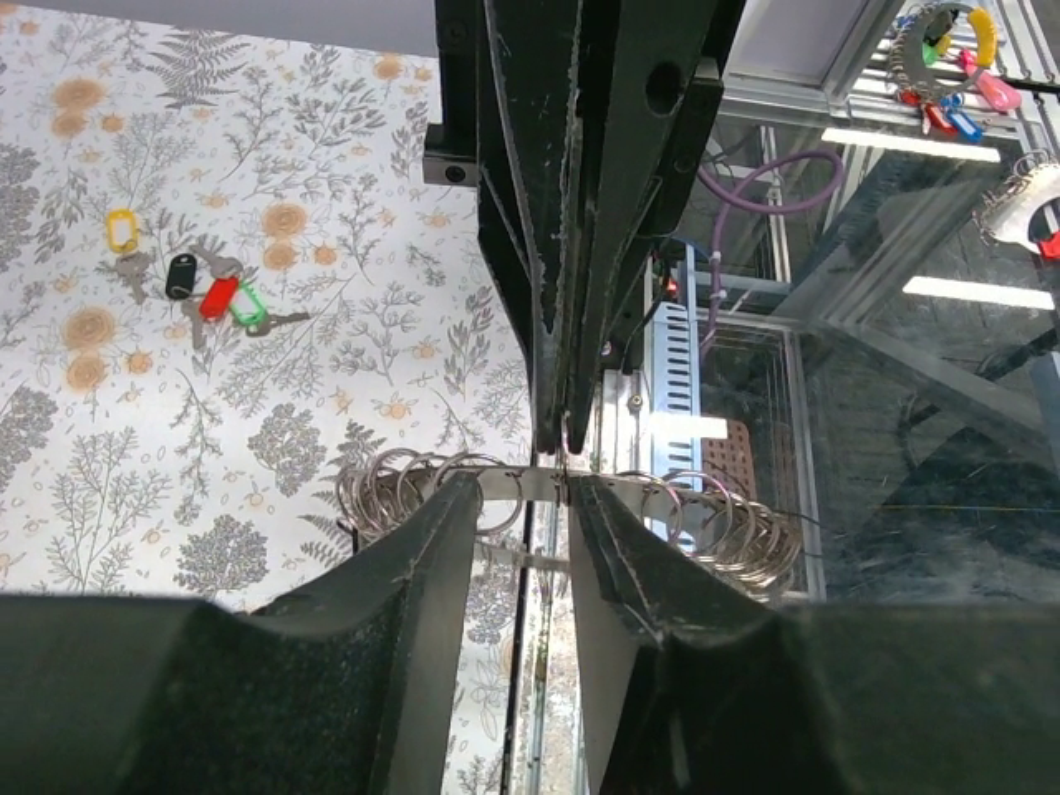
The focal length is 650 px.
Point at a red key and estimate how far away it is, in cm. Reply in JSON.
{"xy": [219, 297], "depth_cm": 53.2}
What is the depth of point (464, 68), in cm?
17.6
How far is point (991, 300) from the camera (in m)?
0.61
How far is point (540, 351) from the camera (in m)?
0.15
